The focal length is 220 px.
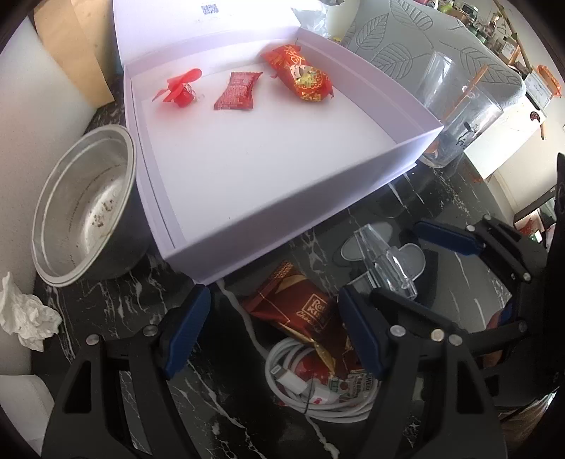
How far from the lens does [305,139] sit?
0.567 feet

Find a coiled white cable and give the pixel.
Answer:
[311,388]

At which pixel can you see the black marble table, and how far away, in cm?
(106, 311), 10.7 cm

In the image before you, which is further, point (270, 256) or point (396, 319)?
point (270, 256)

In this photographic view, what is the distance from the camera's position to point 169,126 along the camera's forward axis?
0.167 m

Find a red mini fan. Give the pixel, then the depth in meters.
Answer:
(182,90), 0.160 meters

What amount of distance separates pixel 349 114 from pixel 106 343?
260 mm

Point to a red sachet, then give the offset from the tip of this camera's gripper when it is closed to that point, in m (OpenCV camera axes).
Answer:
(237, 91), offset (-0.036, -0.167, 0.049)

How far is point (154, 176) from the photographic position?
0.120 meters

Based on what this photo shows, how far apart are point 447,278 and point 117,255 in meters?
0.233

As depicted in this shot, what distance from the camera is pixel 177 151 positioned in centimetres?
15.7

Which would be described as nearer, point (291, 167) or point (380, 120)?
point (291, 167)

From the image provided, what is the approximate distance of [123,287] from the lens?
0.378 ft

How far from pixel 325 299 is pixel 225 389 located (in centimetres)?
8.1

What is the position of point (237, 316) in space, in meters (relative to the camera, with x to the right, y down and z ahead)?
(-0.022, 0.053, 0.118)

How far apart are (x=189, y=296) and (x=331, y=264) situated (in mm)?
88

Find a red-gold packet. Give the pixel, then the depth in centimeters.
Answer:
[300, 72], 17.4 centimeters

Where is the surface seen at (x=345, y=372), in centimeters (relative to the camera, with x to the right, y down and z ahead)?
(3.9, 8.0, 9.6)

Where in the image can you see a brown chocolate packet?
(300, 311)

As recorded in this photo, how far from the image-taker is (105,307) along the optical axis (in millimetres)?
108

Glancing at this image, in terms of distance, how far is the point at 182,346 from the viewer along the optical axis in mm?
72

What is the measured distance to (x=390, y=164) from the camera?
0.416ft
